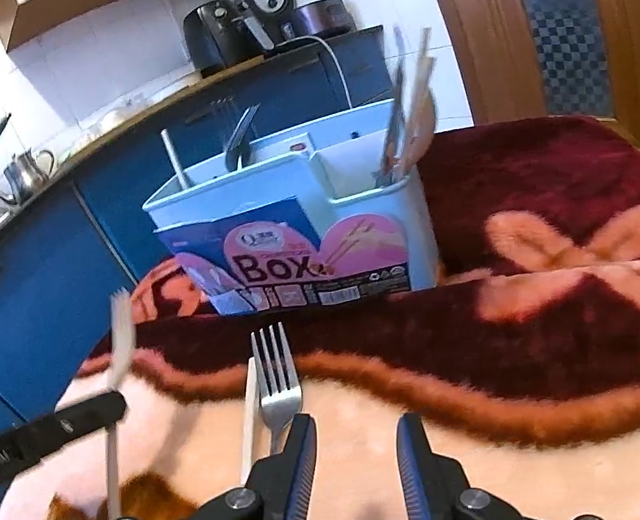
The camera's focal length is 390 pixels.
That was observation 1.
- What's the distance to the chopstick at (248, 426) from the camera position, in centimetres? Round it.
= 20
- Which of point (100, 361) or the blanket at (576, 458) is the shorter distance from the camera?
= blanket at (576, 458)
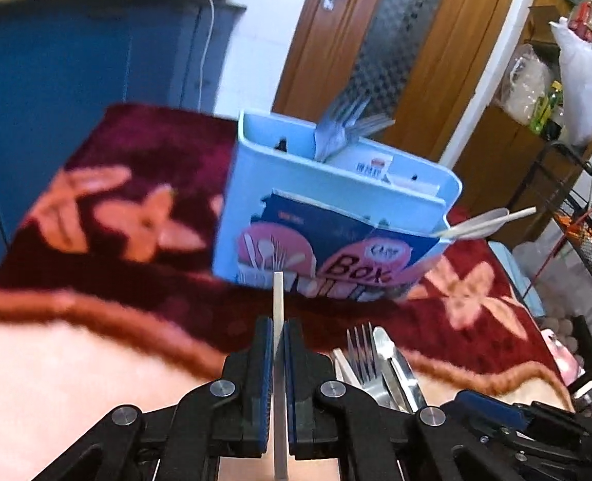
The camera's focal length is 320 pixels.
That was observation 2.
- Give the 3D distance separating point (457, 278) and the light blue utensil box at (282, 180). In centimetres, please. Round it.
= 29
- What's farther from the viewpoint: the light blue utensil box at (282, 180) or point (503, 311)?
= point (503, 311)
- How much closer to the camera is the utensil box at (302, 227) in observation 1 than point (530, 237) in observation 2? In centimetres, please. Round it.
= 45
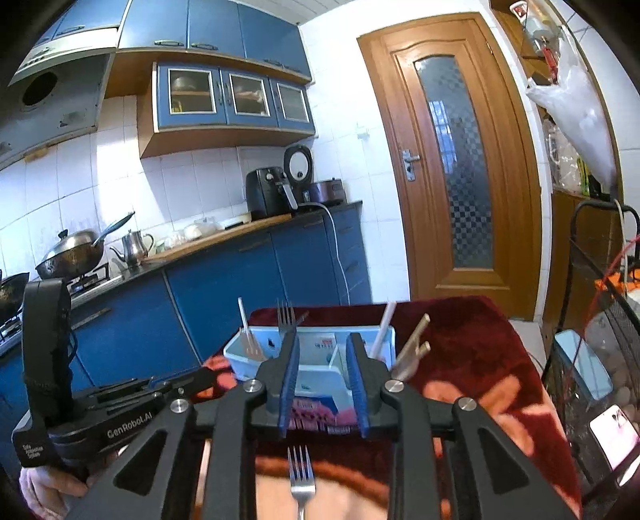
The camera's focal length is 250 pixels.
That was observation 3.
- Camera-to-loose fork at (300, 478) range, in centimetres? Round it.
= 19
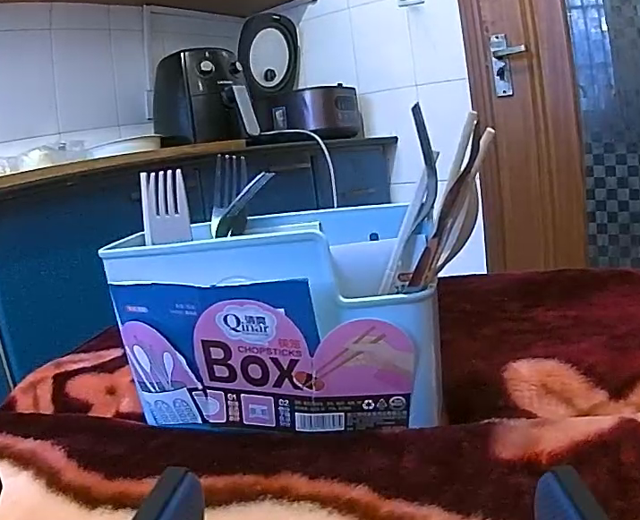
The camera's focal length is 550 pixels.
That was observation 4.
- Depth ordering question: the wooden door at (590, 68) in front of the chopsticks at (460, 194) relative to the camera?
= No.
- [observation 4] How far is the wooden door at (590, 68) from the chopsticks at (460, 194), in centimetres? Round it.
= 131
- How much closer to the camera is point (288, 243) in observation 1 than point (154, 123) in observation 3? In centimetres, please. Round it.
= 46
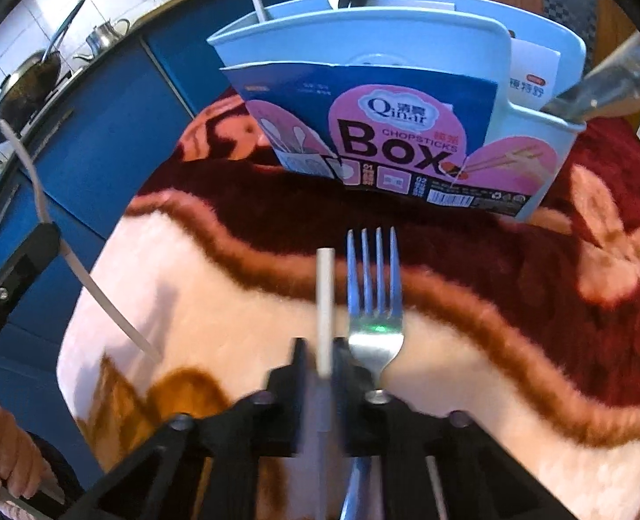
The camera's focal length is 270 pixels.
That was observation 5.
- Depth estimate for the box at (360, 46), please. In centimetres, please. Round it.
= 8
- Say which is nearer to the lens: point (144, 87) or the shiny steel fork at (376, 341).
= shiny steel fork at (376, 341)
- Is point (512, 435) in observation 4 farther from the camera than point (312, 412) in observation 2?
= Yes.
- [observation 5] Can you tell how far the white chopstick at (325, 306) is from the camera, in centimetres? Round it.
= 13
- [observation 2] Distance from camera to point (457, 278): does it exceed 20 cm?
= Yes.
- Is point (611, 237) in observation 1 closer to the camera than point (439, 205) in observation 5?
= No.
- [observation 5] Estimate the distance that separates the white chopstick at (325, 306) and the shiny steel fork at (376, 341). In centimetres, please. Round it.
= 3
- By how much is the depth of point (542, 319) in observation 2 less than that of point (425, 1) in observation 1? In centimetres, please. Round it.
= 75
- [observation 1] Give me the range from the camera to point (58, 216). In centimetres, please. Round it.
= 64
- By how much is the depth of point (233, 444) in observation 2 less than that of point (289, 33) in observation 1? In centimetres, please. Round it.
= 122
